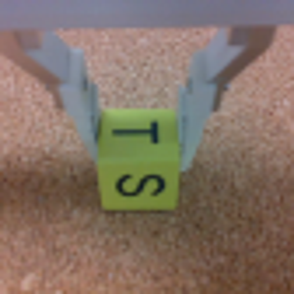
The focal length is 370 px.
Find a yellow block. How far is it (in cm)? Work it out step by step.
Position in the image: (138, 152)
Opposite edges: (138, 110), (138, 208)
Apparent size = 208 - 110 = 98 px
Physical size ≈ 4.7 cm
Distance from the camera = focal length × physical size / apparent size = 370 × 4.7 / 98 = 17.7 cm
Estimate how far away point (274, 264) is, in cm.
15.9
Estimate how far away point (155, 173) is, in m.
0.17
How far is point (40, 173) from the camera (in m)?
0.19
